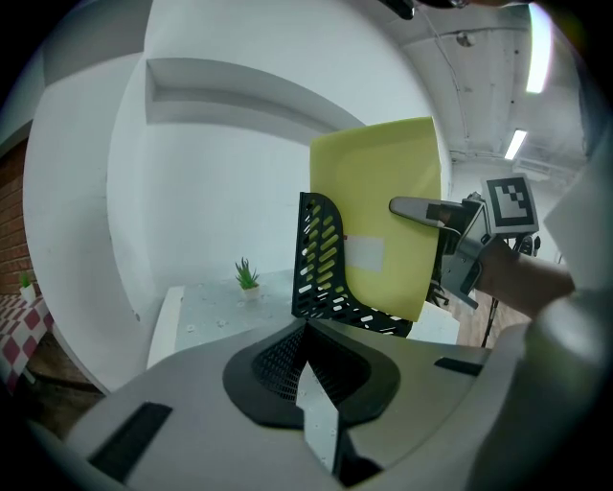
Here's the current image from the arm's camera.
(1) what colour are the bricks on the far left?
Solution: reddish brown
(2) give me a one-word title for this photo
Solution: filing
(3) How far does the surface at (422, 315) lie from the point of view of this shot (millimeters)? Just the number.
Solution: 370
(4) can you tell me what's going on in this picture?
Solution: a gripper with a square black and white marker holds a yellow folder at a black perforated holder on a white table, with a small potted plant behind.
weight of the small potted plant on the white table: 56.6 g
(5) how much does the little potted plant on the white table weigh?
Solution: 56.6 g
